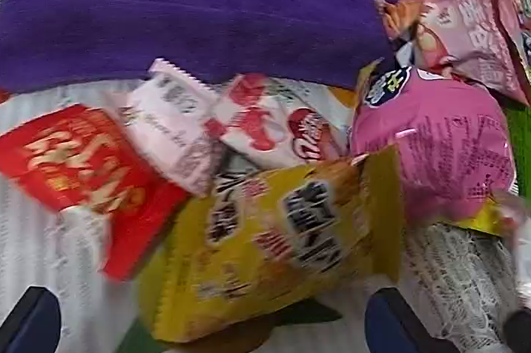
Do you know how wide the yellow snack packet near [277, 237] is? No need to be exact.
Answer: 46 millimeters
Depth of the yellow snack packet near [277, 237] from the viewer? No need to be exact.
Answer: 137 millimeters
